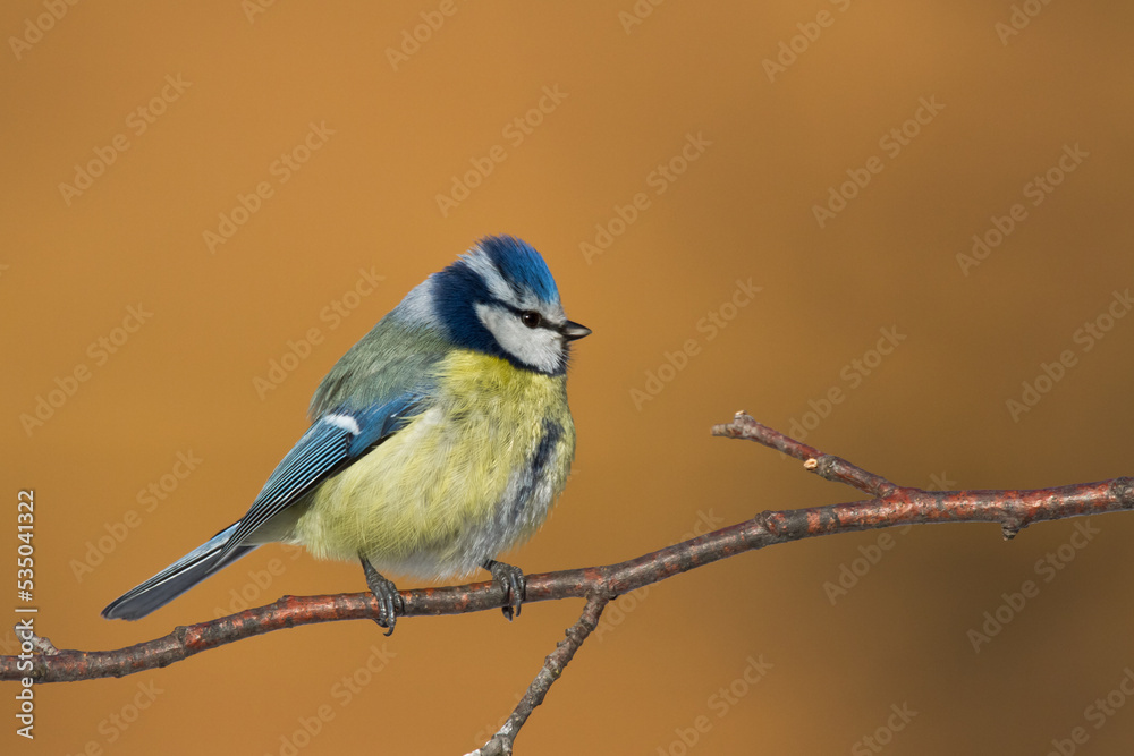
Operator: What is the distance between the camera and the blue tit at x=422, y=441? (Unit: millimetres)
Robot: 258 mm
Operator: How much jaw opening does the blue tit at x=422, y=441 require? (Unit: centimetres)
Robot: 5.9 cm
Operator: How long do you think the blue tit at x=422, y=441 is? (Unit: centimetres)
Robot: 10.6 cm
